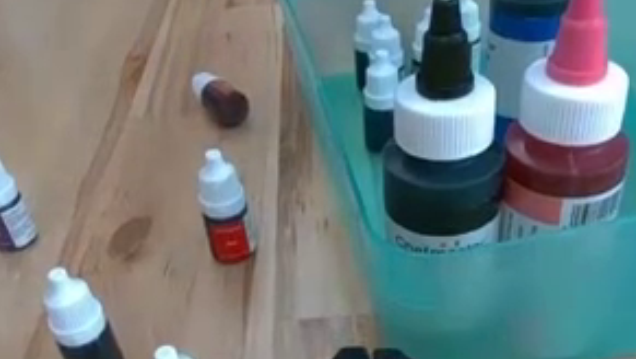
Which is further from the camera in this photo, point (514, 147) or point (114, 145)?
point (114, 145)

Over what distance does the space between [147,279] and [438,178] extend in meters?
0.141

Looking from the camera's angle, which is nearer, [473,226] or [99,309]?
[473,226]

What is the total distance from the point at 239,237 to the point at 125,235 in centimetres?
6.2

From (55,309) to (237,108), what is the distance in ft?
0.590

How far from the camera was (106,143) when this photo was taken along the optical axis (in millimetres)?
384

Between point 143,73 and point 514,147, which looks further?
point 143,73

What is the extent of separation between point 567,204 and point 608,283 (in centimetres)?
2.5

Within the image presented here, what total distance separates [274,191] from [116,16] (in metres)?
0.271

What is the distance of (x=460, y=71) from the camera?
194 mm

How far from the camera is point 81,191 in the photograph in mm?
347

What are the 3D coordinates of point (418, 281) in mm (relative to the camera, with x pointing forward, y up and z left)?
(191, -28, -27)

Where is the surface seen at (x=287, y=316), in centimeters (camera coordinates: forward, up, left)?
(26.4, -5.1, 1.2)

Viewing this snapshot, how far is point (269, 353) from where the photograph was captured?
248 mm

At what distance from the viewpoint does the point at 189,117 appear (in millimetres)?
399

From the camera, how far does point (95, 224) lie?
1.061 ft

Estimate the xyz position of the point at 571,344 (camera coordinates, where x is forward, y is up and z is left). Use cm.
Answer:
(22.0, -5.2, -7.9)

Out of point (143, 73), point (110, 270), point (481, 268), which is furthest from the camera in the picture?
point (143, 73)

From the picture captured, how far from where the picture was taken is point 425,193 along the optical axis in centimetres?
20.3

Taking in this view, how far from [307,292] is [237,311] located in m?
0.028

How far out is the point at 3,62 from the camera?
19.18 inches

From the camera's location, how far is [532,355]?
0.222 meters

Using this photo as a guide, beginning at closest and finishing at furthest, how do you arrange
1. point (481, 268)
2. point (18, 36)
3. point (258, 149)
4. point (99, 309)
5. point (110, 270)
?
point (481, 268) < point (99, 309) < point (110, 270) < point (258, 149) < point (18, 36)
